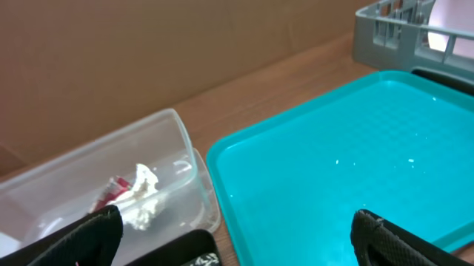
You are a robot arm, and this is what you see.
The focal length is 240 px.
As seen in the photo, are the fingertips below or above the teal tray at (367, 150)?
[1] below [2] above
1

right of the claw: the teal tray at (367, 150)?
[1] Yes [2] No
1

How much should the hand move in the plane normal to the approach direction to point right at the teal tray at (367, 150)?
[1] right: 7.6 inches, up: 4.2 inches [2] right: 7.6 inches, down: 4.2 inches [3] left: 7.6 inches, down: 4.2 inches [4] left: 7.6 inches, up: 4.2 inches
2

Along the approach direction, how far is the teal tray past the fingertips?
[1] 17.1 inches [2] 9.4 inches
2

